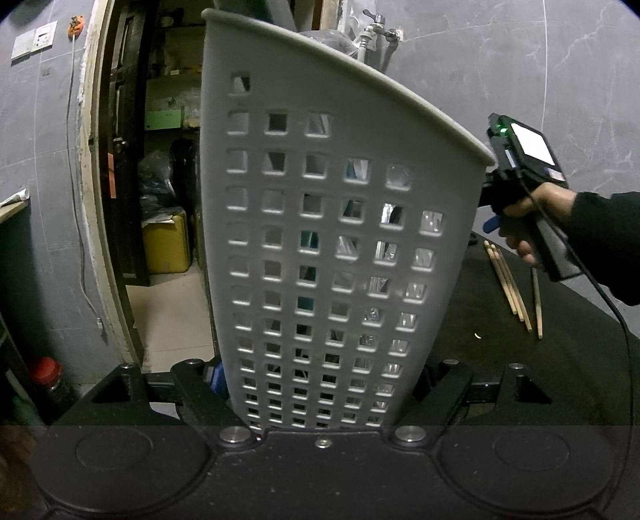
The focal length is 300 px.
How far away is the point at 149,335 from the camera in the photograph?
1262mm

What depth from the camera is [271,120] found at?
0.06m

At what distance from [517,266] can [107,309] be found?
121.1cm

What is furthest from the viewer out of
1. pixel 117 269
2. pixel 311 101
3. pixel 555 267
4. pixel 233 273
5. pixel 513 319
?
pixel 117 269

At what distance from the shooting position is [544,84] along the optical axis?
317mm

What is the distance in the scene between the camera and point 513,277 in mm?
366

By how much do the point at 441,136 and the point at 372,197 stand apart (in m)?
0.02

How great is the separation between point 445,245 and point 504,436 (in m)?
0.05

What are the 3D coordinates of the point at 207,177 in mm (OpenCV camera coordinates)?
(-30, -26, 67)

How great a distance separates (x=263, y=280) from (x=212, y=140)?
0.04 m

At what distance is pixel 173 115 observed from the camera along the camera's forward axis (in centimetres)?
152.4

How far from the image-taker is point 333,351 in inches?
3.43

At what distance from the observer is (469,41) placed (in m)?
0.43

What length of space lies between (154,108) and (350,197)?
215.3 cm

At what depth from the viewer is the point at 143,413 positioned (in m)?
0.06

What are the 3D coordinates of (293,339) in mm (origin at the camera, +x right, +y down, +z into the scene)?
(-9, 18, 87)

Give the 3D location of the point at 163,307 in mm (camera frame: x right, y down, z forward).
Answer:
(-892, 157, 1453)

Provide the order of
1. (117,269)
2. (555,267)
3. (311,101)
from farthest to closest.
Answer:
(117,269) > (555,267) > (311,101)

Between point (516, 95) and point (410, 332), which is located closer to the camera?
point (410, 332)

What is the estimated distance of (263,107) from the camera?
5.8 centimetres

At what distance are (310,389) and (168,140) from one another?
2.08 meters

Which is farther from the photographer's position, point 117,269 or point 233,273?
point 117,269

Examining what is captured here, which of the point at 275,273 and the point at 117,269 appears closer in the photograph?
the point at 275,273
